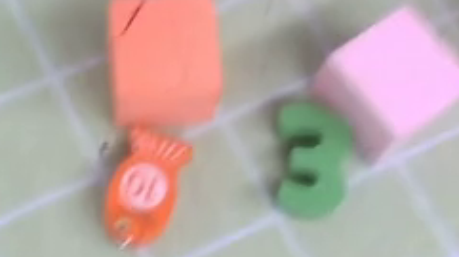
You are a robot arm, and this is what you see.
Is the pink block near (x=391, y=79) too wide to fit in a gripper that opens to 2.2 centimetres? Answer in JSON.

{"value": true}

To be centred horizontally in the shot, must the pink block near (x=391, y=79) move to the right or to the left? Answer in JSON.

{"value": "left"}

